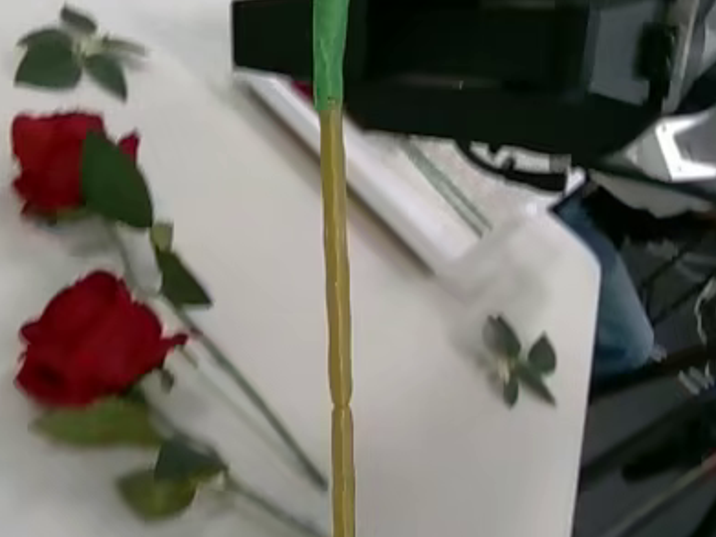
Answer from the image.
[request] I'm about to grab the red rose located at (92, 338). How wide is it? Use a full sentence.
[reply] To grasp the red rose located at (92, 338), the gripper must open about 74 mm.
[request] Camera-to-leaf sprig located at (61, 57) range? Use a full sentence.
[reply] In this image, the depth of the leaf sprig located at (61, 57) is roughly 614 mm.
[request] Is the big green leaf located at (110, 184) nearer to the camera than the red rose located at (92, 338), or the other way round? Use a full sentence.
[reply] Out of the red rose located at (92, 338) and the big green leaf located at (110, 184), closest to the camera is the red rose.
